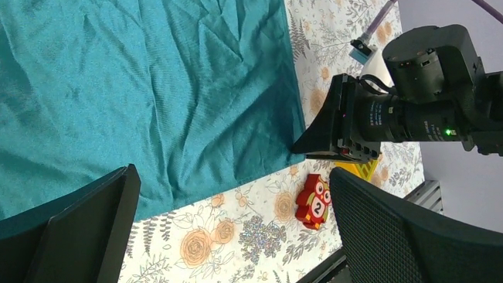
[INFO] the flowered table cover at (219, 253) sideways correction: 1.7 cm left
[INFO] sideways alignment to the cloth at (99, 49): 12.4 cm left
[INFO] fingertip advance needed to reach the flowered table cover: 5.2 cm
[INFO] fingers to the cloth at (99, 49) forward along the gripper's axis: 16.9 cm
